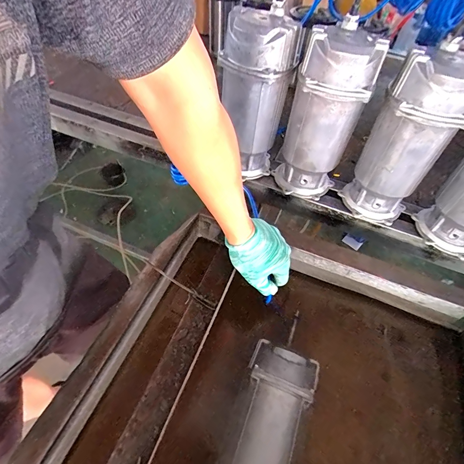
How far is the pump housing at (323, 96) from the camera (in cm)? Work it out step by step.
Edge pixels: (358, 15), (294, 196)
True span: about 37.0 cm
Apparent span = sqrt((358 - 294)^2 + (196 - 15)^2) = 192 px
Focal length: about 300 px
Distance from the camera = focal length * true span / apparent span = 300 * 37.0 / 192 = 57.8 cm
